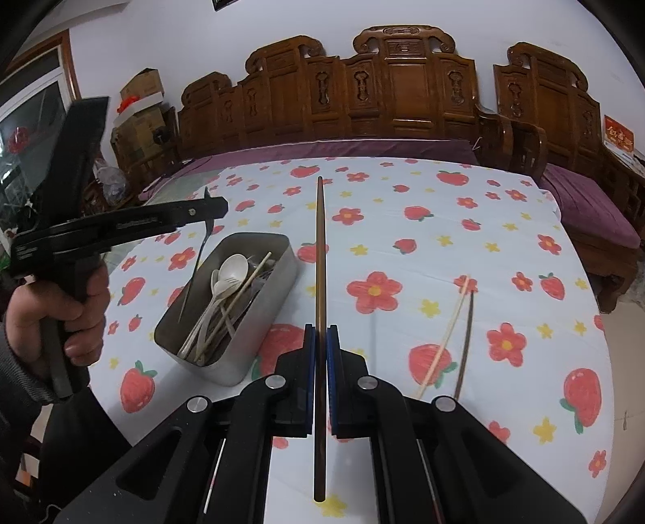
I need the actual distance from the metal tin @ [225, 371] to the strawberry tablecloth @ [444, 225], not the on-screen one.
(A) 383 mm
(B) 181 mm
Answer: (A)
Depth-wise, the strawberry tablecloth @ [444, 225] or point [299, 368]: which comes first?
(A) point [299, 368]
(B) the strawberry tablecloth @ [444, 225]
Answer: (A)
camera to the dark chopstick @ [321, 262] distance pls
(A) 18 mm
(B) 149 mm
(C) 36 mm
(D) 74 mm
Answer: (B)
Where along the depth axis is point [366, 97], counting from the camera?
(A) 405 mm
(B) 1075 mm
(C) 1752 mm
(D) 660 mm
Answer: (B)
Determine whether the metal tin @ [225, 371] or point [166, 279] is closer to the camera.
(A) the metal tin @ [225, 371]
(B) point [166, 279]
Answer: (A)
